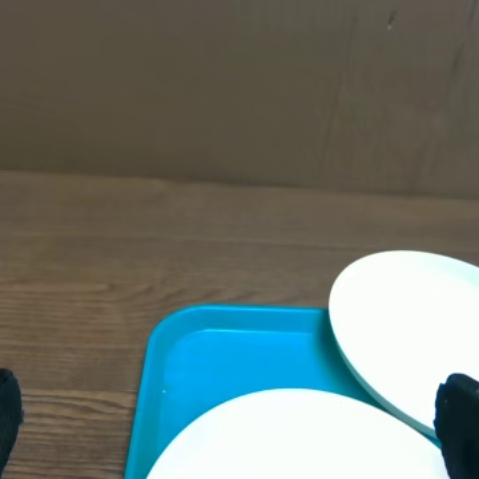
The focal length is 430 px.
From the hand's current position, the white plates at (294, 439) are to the right.
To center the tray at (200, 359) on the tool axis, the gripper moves 2.1 cm to the left and 14.7 cm down.
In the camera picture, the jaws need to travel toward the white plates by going down.
